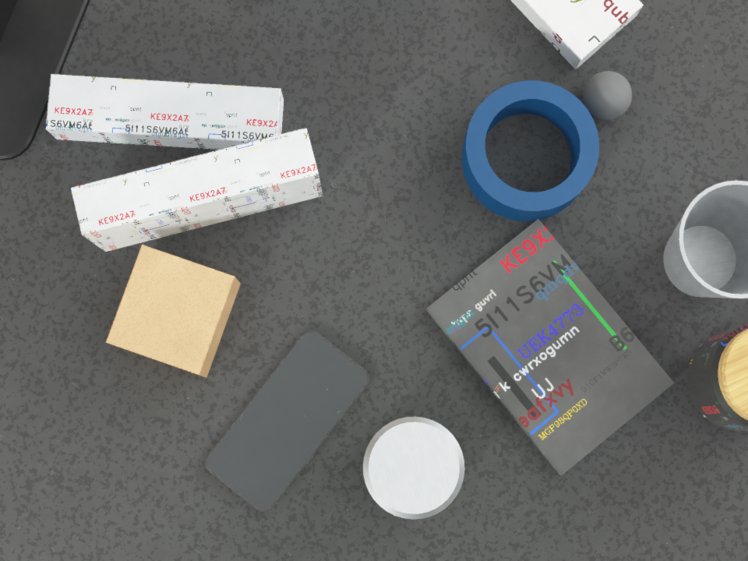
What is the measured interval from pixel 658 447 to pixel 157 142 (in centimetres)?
47.9

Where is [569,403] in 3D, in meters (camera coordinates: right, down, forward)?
(0.157, 0.099, 1.041)

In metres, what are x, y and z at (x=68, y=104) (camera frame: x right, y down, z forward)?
(-0.246, -0.142, 1.044)

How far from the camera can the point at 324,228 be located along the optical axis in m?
1.071

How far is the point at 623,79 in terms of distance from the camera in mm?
1053

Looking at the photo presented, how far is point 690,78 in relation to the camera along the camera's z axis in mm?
1088

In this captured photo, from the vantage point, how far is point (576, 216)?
3.520ft

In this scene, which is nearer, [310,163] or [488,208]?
[310,163]

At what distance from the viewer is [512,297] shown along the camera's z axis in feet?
3.450

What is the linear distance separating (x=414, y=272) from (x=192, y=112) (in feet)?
0.728

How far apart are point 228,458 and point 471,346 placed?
0.215m

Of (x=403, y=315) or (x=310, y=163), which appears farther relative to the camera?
(x=403, y=315)

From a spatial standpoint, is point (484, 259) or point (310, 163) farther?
point (484, 259)

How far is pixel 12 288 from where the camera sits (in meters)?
1.064

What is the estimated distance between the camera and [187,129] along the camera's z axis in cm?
104.1

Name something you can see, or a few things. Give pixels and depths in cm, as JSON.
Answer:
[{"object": "book", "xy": [549, 347], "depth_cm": 104.7}]

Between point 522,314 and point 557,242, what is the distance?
2.59 inches

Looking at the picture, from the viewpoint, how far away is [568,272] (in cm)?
105.4
